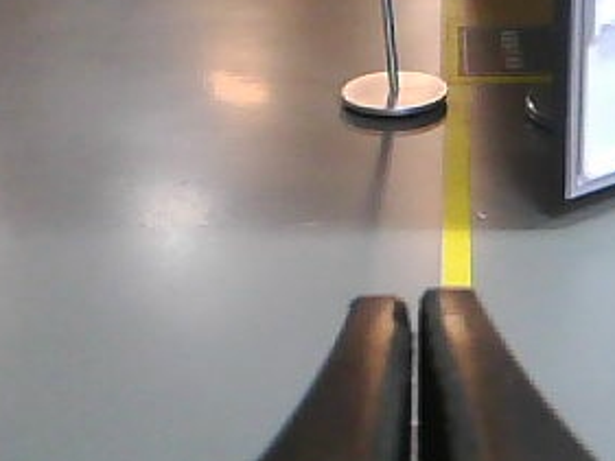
the surface at (x=526, y=68) camera depth:
2.78m
direct distance the surface at (x=12, y=335)–the surface at (x=47, y=302):
0.10m
depth to the surface at (x=441, y=9):
3.31m
camera depth of the surface at (x=128, y=22):
3.41m
range delta the surface at (x=373, y=101) minus the surface at (x=47, y=302):
0.65m
camera-to-surface at (x=12, y=335) distance:
1.86m
distance camera to the surface at (x=95, y=101):
2.80m
